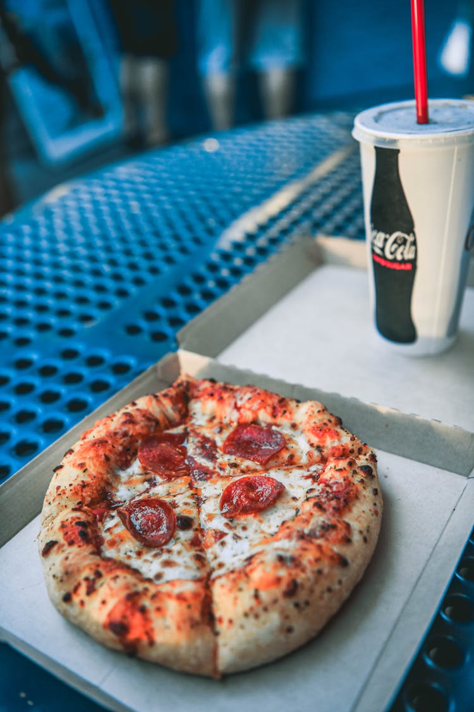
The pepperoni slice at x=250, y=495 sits 46 cm from the camera.
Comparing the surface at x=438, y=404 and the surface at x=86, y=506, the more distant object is the surface at x=438, y=404.
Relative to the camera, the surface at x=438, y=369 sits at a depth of 57 cm.
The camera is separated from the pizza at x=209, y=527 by 46 cm.
